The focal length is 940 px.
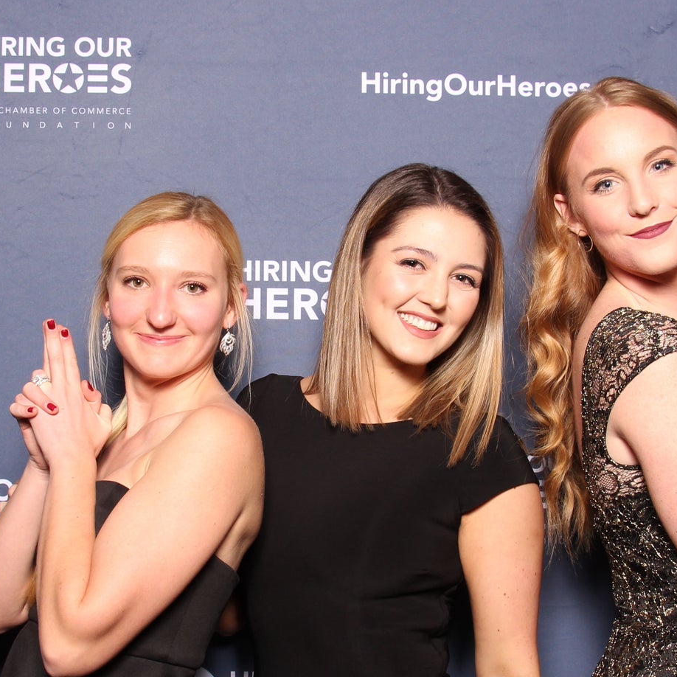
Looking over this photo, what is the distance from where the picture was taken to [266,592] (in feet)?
4.30

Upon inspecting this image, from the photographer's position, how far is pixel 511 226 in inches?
68.8

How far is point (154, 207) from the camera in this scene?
4.64ft

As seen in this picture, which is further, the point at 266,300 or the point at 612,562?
the point at 266,300

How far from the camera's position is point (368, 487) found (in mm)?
1311

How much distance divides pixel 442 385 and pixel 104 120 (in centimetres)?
84

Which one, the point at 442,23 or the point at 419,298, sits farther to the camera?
the point at 442,23

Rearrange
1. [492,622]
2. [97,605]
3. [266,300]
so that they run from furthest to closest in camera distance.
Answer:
[266,300], [492,622], [97,605]

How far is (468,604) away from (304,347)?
56 cm

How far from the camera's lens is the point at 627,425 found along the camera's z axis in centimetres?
114

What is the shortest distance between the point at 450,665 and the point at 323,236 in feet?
2.69

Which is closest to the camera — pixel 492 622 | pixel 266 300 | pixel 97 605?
pixel 97 605

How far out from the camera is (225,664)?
5.57 ft

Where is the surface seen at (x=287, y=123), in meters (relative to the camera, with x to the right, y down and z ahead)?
(-0.09, -0.40, 1.78)

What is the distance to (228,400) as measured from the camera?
1.35 metres

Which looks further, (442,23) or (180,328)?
(442,23)

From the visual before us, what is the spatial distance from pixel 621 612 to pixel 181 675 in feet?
1.96

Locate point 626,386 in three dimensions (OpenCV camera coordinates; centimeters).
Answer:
(36, 6, 114)

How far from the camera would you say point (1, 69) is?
1.82 metres

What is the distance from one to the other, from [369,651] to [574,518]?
0.51 m

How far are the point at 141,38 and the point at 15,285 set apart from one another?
1.67 feet

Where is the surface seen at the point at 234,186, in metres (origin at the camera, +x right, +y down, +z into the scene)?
(-0.19, -0.28, 1.78)

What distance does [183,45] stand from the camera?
180 centimetres
